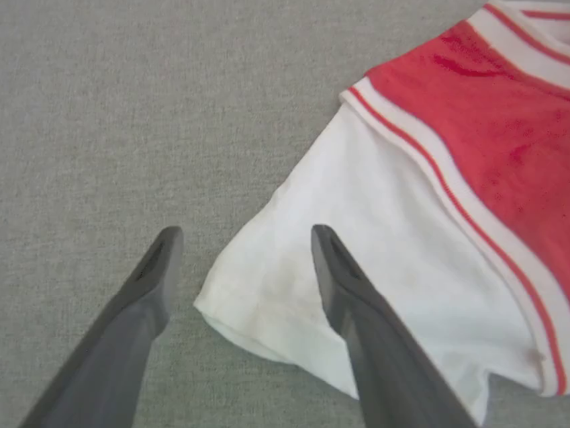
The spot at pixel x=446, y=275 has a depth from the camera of 0.146 m.
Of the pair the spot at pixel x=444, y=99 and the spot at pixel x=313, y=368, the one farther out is the spot at pixel x=444, y=99.
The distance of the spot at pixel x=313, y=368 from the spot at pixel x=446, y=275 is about 0.067 m.
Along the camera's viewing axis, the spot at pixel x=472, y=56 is 0.186 m out.
